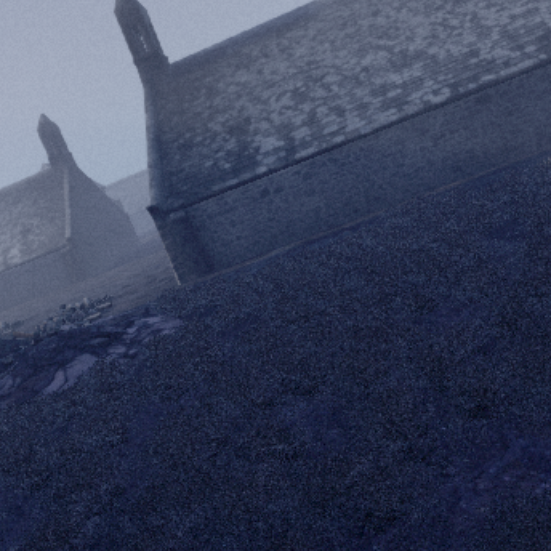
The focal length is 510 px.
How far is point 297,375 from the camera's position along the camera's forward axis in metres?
7.44

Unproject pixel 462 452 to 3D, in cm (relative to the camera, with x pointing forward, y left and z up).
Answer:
(521, -182, -174)

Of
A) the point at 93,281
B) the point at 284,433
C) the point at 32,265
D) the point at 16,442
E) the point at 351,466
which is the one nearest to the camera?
the point at 351,466

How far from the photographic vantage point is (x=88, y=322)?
19021 mm

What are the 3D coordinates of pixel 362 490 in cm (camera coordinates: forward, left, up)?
(480, -78, -197)

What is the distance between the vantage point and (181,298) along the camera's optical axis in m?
15.6

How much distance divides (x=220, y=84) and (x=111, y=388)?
16521mm

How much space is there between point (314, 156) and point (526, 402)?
1473 cm

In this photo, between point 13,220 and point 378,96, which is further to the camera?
point 13,220

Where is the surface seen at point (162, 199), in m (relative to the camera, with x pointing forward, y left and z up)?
(19.65, 4.45, 2.98)

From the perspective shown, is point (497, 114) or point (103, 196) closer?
point (497, 114)

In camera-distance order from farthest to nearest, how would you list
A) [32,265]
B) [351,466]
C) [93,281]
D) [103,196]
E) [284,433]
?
[103,196] → [32,265] → [93,281] → [284,433] → [351,466]

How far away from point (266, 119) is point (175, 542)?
17.9 meters

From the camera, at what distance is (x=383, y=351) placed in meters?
7.30

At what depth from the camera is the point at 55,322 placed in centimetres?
1996

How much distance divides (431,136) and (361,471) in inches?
642

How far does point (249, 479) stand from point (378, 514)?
4.50 feet

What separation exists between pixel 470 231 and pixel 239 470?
795 centimetres

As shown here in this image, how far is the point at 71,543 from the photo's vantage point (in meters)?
5.54

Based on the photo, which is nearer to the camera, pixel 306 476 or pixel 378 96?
pixel 306 476

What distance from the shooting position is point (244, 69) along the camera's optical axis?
22435 mm

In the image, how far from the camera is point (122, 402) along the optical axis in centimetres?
918

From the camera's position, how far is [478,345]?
21.3ft
